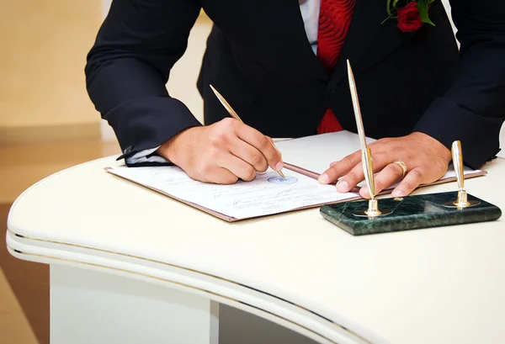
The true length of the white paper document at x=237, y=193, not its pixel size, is 1.0 feet.
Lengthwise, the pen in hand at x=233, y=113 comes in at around 0.5 feet.
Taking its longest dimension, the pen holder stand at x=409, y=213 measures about 0.6 feet.
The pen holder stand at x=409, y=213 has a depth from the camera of 3.7 feet.
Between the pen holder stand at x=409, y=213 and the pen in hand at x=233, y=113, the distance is 1.0 feet.
